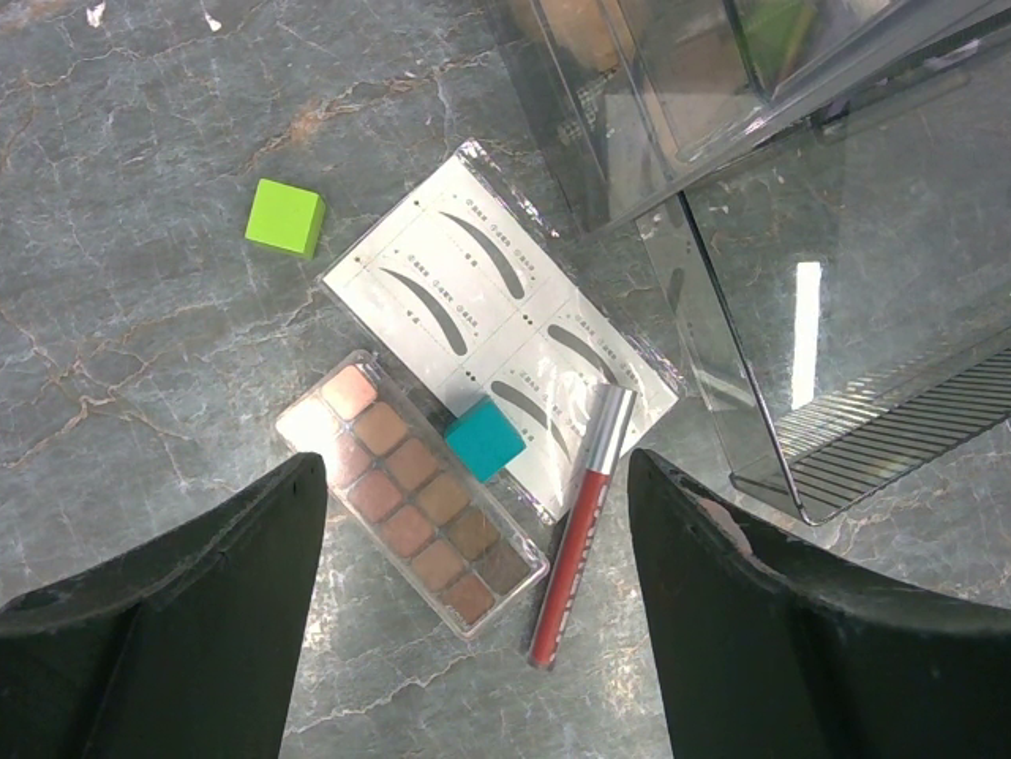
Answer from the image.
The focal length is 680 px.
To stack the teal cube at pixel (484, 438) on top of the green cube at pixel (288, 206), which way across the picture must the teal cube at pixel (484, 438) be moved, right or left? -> left
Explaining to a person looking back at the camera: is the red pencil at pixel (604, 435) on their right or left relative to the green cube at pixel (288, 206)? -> left
